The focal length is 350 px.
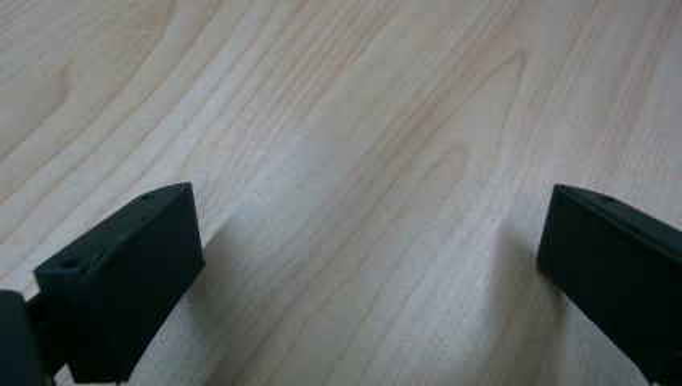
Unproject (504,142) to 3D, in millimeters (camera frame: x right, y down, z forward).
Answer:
(53, -17, 113)

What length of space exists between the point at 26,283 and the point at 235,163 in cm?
6.5

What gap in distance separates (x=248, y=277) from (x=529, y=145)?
0.10 m

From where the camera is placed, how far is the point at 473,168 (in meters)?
0.11

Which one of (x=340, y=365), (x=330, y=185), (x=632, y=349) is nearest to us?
(x=632, y=349)

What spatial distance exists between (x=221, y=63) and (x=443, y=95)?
80 mm

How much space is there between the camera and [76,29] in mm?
132

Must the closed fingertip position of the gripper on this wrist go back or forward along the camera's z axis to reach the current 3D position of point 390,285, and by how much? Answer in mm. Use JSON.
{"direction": "back", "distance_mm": 19}

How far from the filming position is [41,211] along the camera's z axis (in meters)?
0.10

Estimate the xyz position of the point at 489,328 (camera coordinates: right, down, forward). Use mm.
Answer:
(39, 35, 90)

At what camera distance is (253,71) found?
0.409 ft

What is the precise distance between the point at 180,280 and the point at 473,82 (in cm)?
11.1

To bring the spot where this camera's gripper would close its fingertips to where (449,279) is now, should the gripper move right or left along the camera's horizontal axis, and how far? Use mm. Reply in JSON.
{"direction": "right", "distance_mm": 20}

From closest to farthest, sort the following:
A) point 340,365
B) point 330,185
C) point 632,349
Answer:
point 632,349 → point 340,365 → point 330,185

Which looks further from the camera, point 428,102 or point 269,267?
point 428,102

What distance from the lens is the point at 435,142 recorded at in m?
0.11

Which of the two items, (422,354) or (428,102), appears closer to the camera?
(422,354)

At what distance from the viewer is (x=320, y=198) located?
4.13 inches

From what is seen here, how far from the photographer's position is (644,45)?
131 millimetres

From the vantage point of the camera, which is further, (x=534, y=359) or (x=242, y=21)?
(x=242, y=21)

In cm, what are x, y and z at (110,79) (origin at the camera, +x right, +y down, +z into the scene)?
(-8.2, -4.0, 12.3)

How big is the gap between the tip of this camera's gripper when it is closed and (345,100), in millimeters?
41

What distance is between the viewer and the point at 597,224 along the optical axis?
0.215 ft

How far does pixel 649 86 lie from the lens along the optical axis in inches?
4.85

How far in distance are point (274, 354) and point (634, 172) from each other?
0.12m

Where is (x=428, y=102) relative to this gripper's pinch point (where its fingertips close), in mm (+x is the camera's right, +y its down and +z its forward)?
(21, -39, 6)

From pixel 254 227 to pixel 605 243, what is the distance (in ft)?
0.27
